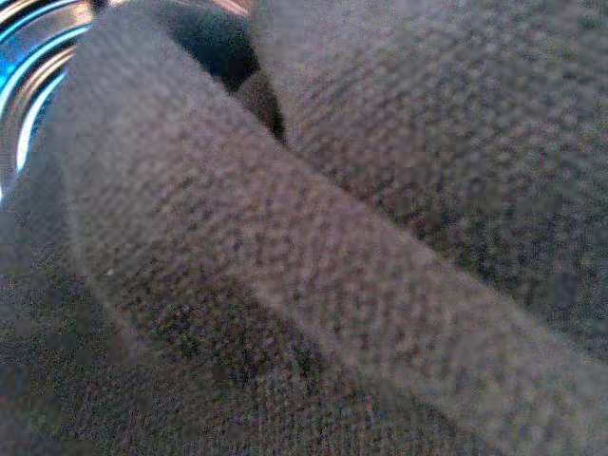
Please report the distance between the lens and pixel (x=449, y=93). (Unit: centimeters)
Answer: 7.4 centimeters, roughly.
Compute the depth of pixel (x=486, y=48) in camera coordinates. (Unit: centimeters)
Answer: Its depth is about 6.6 centimeters.
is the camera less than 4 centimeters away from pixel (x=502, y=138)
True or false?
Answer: false
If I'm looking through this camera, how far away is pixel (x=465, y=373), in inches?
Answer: Roughly 2.7 inches.
